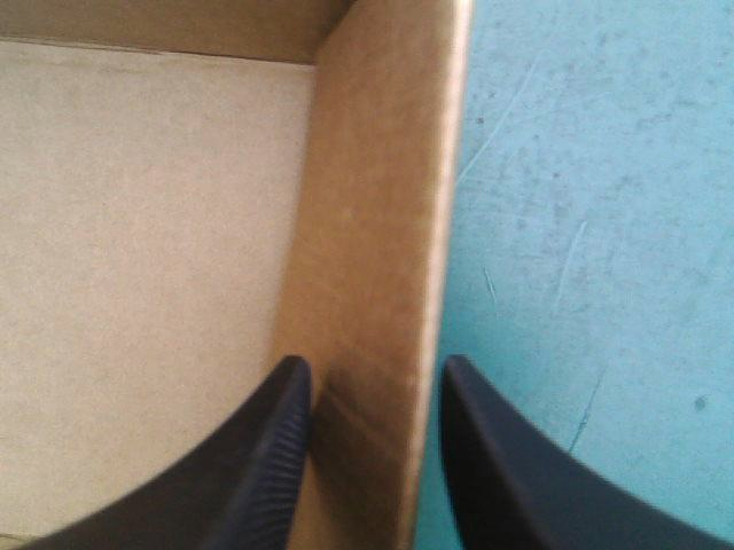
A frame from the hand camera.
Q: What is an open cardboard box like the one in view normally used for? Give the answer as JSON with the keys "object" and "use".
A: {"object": "cardboard box", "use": "storing, packing or carrying things"}
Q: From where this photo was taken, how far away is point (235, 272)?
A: approx. 200 mm
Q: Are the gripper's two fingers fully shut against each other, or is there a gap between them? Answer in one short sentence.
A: The gripper is partly open, with a gap between its two fingers.
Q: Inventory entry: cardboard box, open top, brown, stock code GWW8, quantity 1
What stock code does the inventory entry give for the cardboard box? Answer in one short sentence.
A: The stock code for the cardboard box is GWW8.
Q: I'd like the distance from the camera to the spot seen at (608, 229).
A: approx. 189 mm
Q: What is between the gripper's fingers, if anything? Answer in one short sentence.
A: The side wall of a brown cardboard box is between the gripper's fingers.
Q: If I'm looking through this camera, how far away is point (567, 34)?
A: approx. 193 mm
